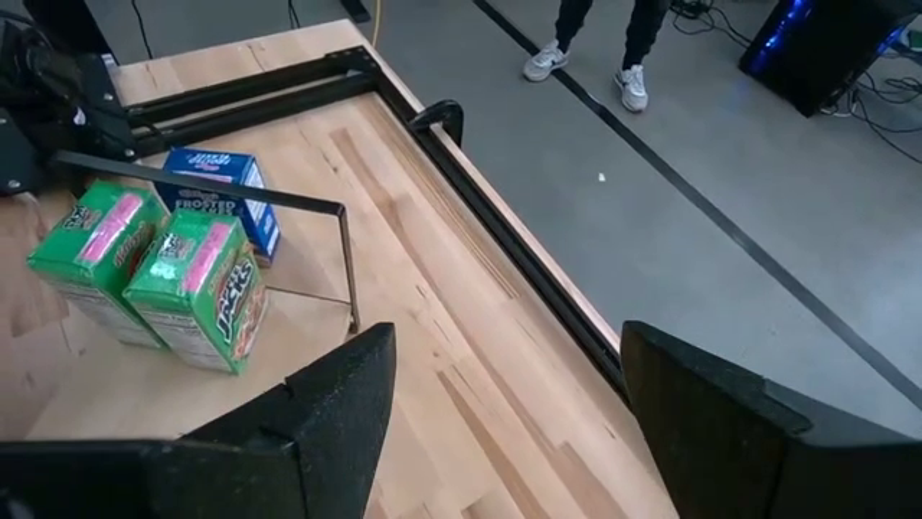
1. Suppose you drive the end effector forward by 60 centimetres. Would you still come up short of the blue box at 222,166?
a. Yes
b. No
b
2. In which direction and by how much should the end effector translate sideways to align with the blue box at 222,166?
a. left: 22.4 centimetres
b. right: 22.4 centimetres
a
